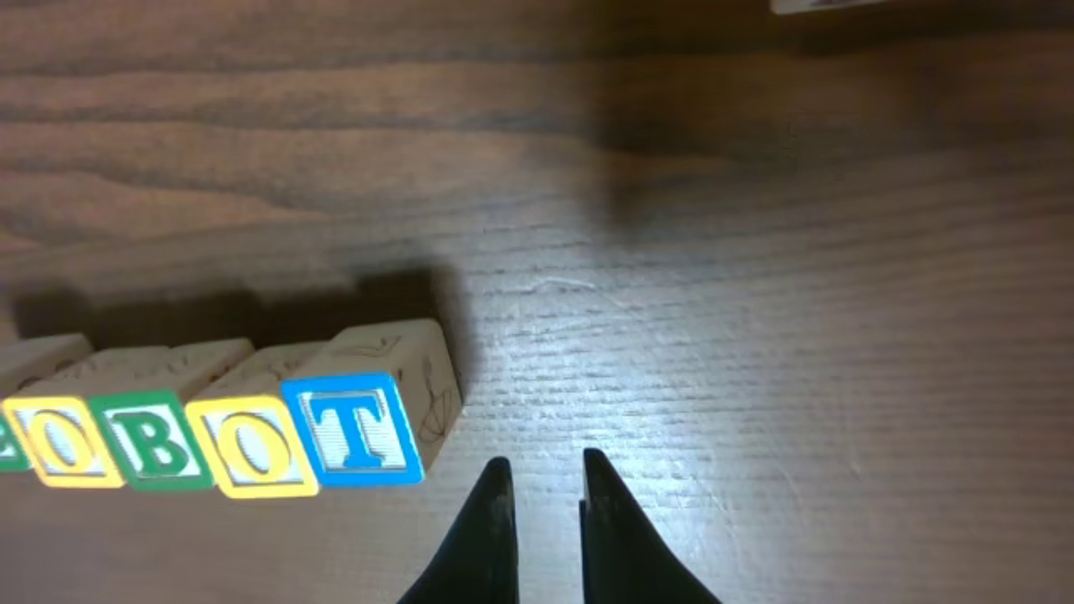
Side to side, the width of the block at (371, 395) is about 4 centimetres.
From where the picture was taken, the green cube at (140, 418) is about 14 centimetres away.
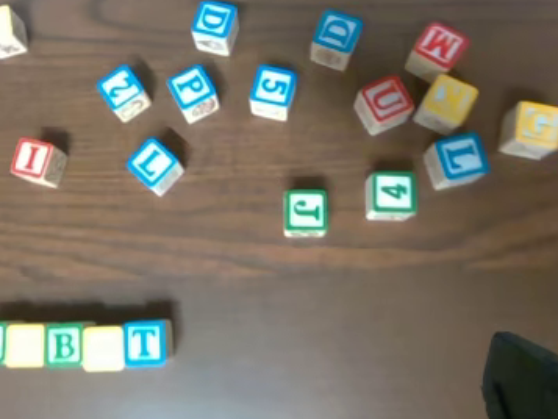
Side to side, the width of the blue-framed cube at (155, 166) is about 4 centimetres.
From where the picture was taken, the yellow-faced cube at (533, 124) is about 36 centimetres away.
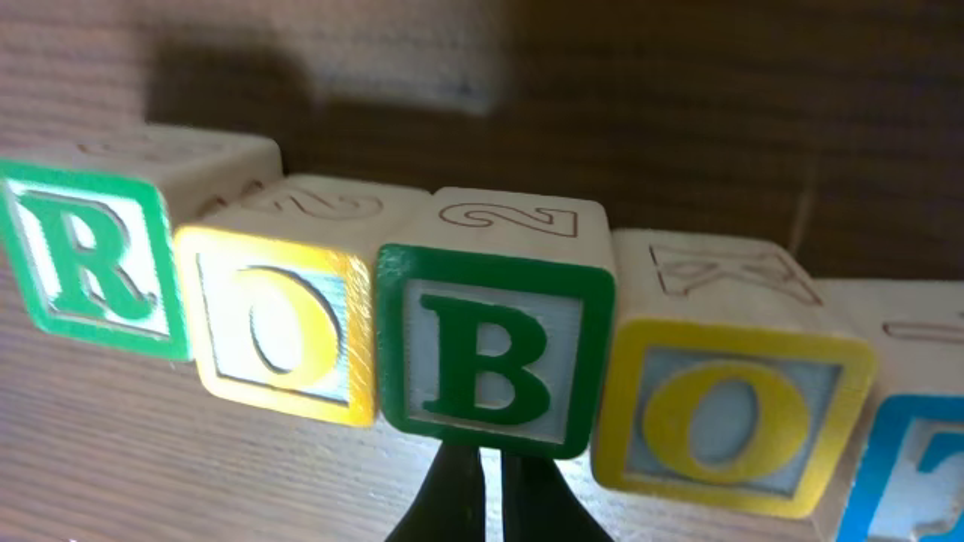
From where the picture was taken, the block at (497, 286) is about 6 centimetres away.
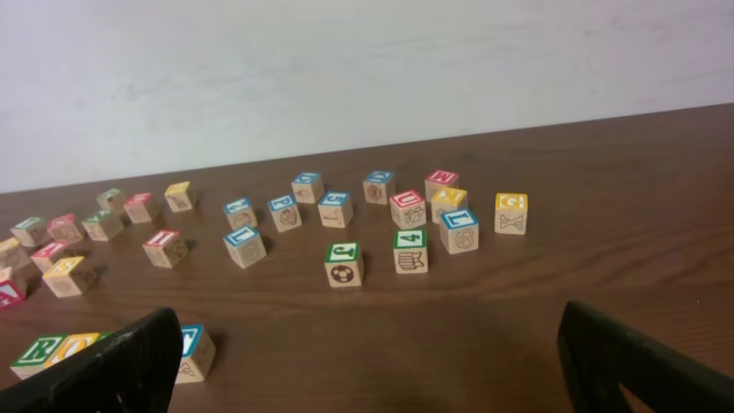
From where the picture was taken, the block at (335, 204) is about 42 centimetres away.
